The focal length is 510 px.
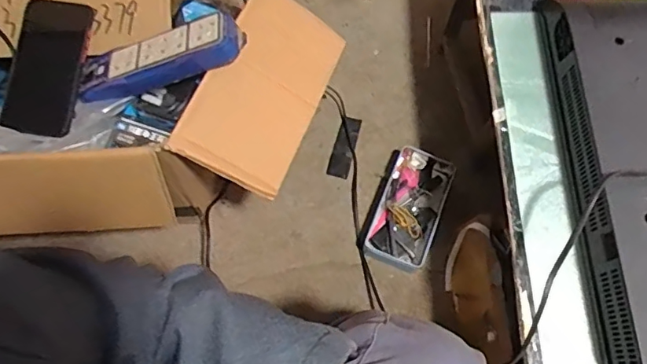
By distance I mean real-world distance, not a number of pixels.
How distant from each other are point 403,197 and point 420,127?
14.2 cm

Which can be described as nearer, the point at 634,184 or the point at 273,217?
the point at 634,184

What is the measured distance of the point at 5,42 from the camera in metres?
0.61

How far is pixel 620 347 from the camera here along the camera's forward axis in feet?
1.51

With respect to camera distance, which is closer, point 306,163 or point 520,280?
point 520,280

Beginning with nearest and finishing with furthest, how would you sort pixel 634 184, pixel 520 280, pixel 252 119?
pixel 634 184, pixel 520 280, pixel 252 119

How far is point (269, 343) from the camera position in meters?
0.33

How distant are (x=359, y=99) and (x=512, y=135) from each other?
1.201 ft

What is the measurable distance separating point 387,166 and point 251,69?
337 mm

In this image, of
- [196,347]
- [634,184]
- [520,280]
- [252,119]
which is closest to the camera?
[196,347]

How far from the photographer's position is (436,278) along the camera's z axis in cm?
80.8

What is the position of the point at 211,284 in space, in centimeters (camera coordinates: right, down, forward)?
(-7.7, 7.1, 36.2)

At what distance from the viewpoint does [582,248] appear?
1.652ft

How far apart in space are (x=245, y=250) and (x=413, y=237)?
0.27 metres

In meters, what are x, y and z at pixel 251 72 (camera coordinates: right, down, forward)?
(-0.083, -0.127, 0.595)

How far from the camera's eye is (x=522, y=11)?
635 mm

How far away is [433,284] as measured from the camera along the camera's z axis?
80.7 cm

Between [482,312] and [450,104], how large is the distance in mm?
360

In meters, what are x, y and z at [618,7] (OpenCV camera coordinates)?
(0.344, -0.203, 0.573)

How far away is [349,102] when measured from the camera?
89.4cm

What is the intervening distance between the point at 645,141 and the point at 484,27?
235mm

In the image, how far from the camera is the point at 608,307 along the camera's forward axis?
474 mm

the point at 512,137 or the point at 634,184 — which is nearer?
the point at 634,184
